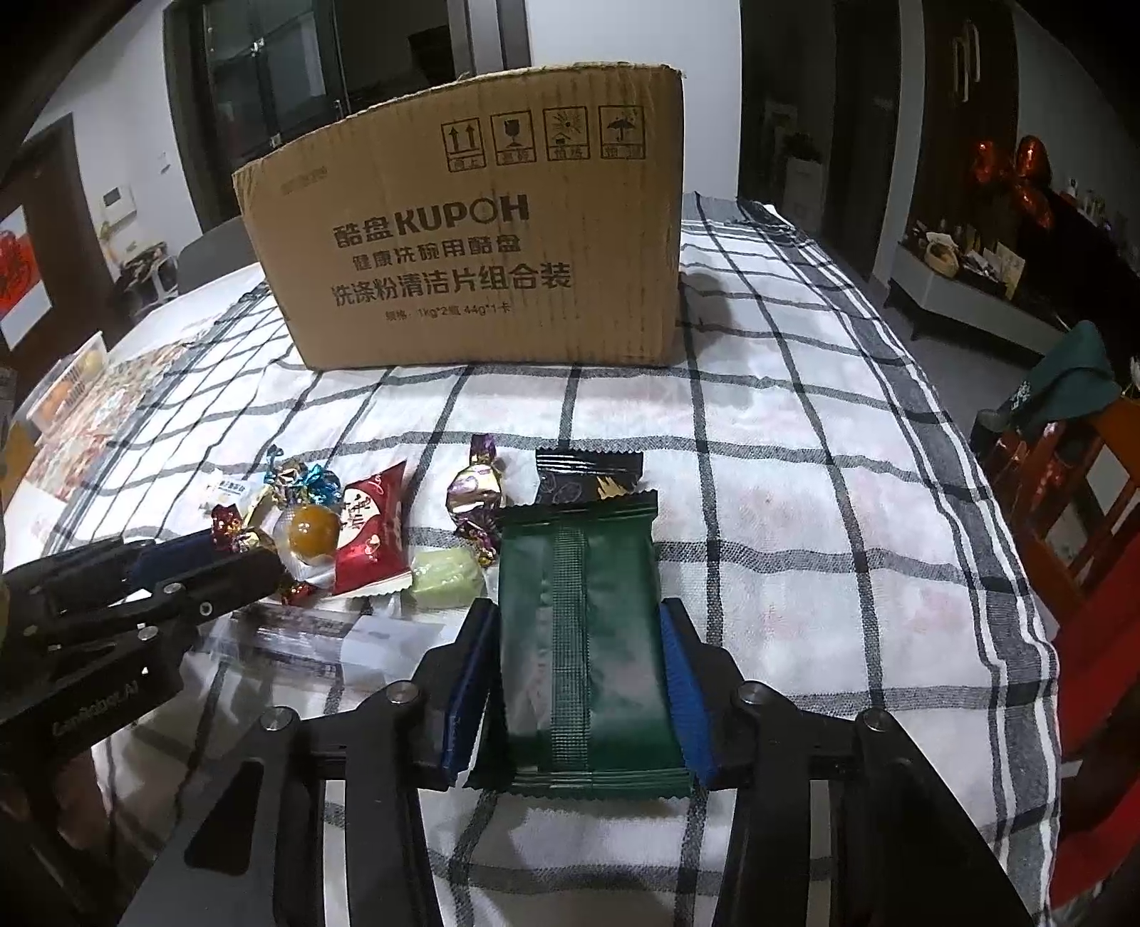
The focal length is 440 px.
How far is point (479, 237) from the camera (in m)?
0.168
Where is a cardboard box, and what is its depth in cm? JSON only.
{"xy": [485, 234], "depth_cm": 16.7}
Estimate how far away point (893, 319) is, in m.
1.683
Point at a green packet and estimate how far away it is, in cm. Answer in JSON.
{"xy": [580, 642], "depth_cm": 10.9}
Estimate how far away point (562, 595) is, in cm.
11.8
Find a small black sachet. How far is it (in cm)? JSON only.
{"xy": [588, 473], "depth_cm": 16.2}
